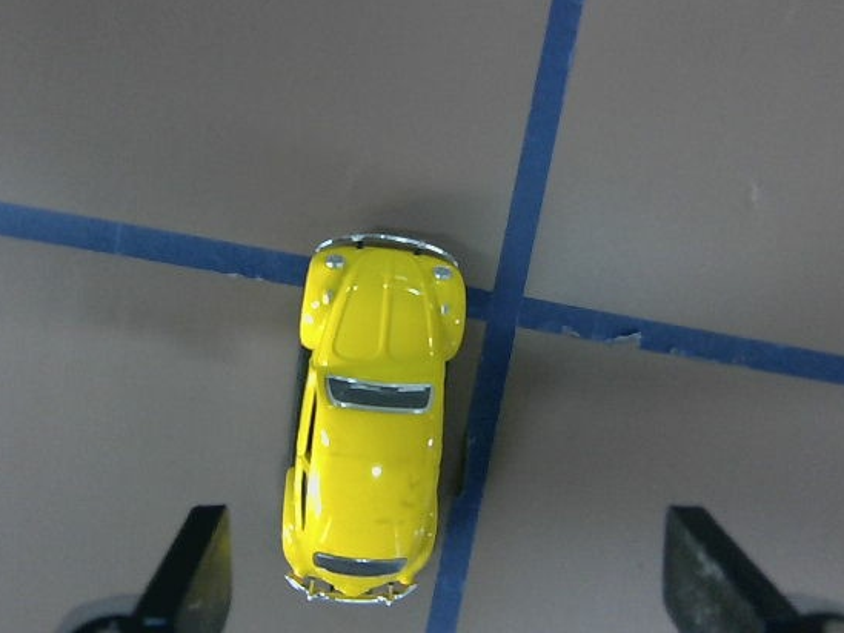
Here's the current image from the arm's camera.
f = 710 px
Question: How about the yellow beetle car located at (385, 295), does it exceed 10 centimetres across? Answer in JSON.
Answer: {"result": false}

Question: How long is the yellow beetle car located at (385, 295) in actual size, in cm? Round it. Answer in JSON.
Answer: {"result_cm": 11}

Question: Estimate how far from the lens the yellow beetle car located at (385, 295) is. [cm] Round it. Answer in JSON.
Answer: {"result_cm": 19}

